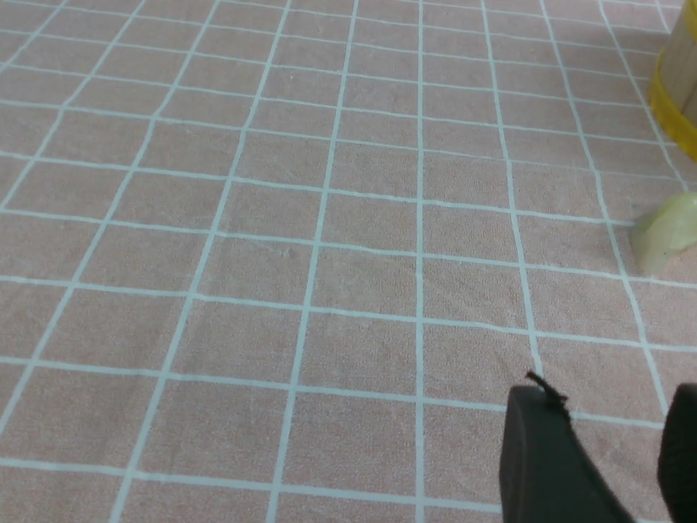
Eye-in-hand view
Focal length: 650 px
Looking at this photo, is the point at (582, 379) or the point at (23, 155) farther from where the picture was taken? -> The point at (23, 155).
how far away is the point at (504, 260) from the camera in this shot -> Roughly 12.5 inches.
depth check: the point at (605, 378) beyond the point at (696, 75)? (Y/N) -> N.
